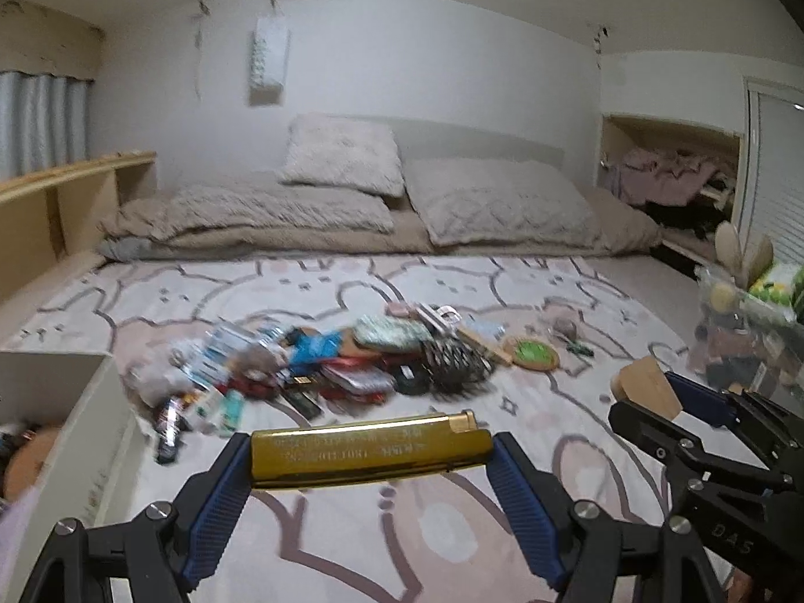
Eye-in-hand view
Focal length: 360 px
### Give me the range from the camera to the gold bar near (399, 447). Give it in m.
0.106 meters, roughly.

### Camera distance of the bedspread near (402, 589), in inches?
The bedspread near (402, 589) sits about 8.7 inches away.

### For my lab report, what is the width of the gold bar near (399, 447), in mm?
About 18 millimeters across.

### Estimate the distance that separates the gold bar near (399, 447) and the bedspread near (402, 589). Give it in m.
About 0.191 meters, straight-line.

